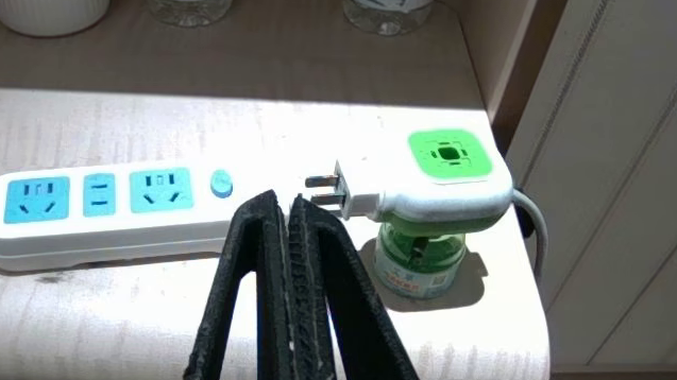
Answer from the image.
lens-to-spot at pixel (x=630, y=163) distance = 34.2 inches
farther from camera (the spot at pixel (x=622, y=187) vs the spot at pixel (x=532, y=47)) = The spot at pixel (x=622, y=187)
the spot at pixel (x=605, y=341) distance from lens = 45.5 inches
far object the spot at pixel (x=451, y=39) vs the spot at pixel (x=0, y=213) = The spot at pixel (x=451, y=39)
estimated depth of the spot at pixel (x=72, y=292) = 13.4 inches
